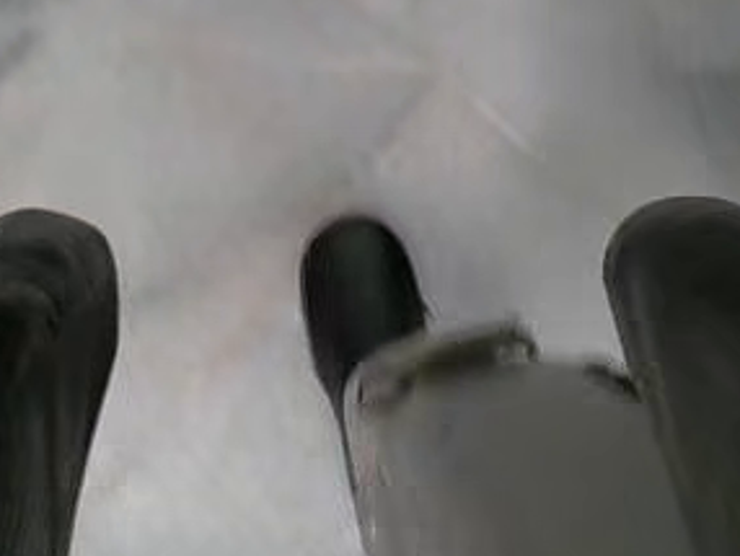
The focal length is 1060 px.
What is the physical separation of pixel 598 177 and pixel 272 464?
0.866ft

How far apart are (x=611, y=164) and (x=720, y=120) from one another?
2.80 inches

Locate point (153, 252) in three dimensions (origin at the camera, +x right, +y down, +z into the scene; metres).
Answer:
(-0.130, -0.015, 0.626)

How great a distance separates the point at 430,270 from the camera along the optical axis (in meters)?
0.642

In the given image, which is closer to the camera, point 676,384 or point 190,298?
point 676,384

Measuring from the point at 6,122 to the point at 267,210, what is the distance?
165 mm

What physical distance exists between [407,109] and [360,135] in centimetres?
3.2

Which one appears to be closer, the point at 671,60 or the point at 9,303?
the point at 9,303

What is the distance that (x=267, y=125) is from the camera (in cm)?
62.1

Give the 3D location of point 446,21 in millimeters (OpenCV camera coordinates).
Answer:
(45, -152, 620)

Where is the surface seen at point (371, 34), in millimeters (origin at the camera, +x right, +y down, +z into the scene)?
(1, -145, 618)

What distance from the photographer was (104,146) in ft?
2.018

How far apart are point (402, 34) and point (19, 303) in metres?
0.567

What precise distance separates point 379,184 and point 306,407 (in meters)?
0.142

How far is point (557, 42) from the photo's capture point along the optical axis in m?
0.628

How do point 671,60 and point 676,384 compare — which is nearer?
point 676,384

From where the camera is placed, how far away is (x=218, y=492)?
64.8 cm

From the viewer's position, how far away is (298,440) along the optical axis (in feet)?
2.129

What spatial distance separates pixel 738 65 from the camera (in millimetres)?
639

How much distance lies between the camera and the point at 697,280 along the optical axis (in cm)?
8.9

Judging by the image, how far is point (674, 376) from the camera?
92mm
